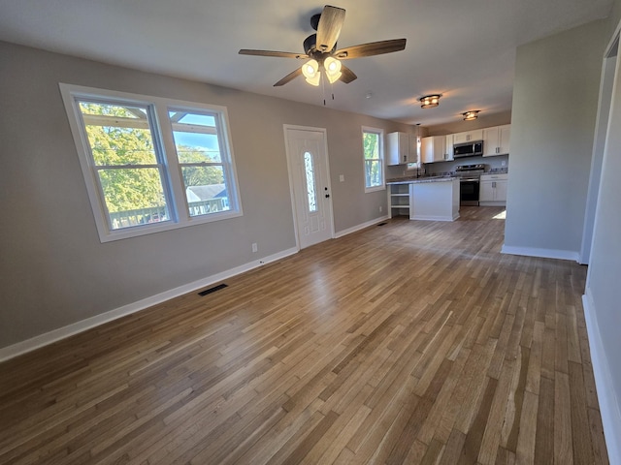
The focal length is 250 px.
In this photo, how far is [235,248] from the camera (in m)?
3.65

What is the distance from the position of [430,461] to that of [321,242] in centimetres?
396

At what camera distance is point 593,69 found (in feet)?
8.52

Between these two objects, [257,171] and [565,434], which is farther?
[257,171]

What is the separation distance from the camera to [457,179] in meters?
5.75

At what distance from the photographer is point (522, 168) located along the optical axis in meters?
3.13

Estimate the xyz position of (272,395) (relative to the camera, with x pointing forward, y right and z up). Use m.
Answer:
(1.54, -0.24, -1.01)

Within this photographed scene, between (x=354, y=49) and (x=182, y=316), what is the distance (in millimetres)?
2962

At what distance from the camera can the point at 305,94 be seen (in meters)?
3.94

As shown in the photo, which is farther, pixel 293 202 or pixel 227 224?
pixel 293 202

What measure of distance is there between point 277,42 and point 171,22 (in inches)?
35.0

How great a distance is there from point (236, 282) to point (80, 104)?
8.17ft

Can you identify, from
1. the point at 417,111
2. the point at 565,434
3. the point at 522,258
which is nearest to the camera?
the point at 565,434

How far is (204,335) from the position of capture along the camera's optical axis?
7.36ft

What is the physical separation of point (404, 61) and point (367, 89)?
3.26 feet

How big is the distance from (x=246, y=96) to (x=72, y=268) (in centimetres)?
296

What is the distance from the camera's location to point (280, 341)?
6.75 feet

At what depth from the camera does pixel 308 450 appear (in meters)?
1.21

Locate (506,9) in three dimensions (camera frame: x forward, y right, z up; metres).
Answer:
(2.15, 1.70, 1.93)

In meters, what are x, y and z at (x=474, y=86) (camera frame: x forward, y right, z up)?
(4.23, 2.80, 2.48)

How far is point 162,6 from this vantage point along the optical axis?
5.91 ft

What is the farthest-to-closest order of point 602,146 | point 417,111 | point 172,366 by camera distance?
point 417,111 → point 602,146 → point 172,366

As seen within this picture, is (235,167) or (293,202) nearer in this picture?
(235,167)
